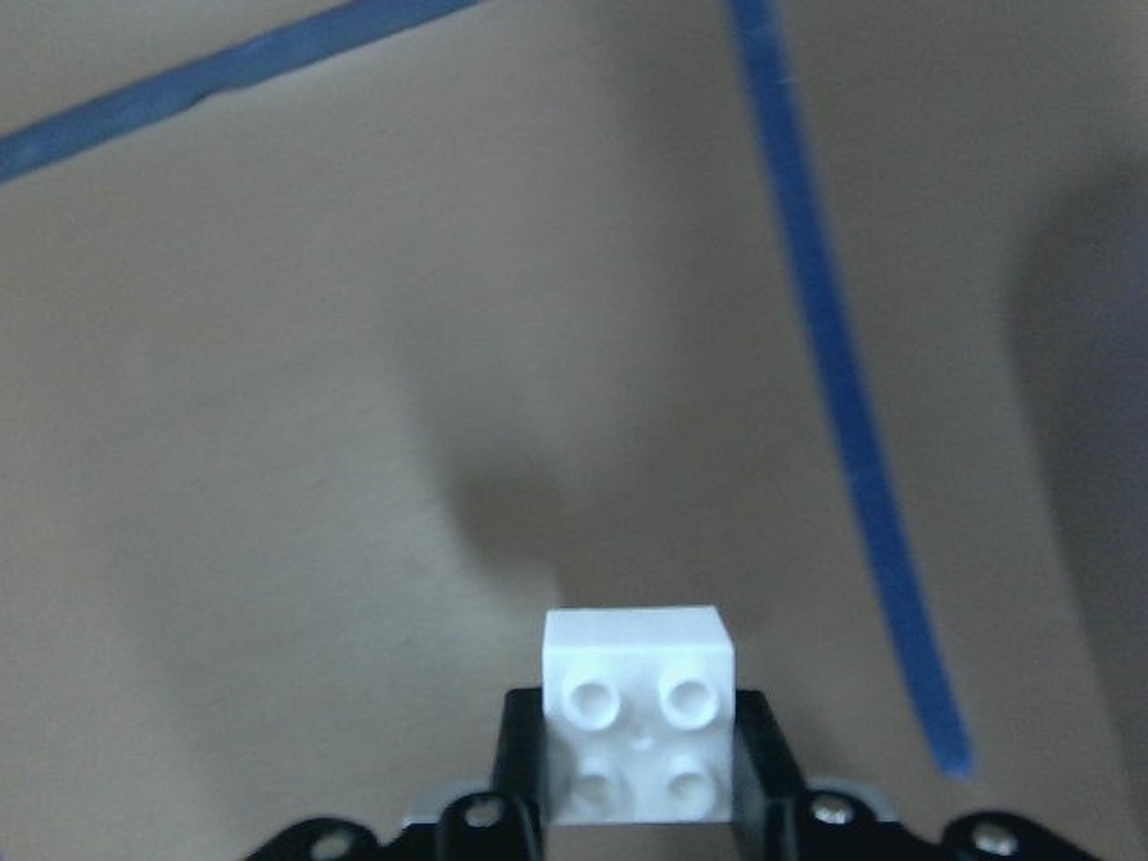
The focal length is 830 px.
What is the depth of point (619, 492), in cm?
20.2
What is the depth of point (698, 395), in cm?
19.9
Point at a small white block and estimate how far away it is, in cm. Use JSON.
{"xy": [635, 680], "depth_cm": 14.0}
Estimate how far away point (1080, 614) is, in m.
0.201
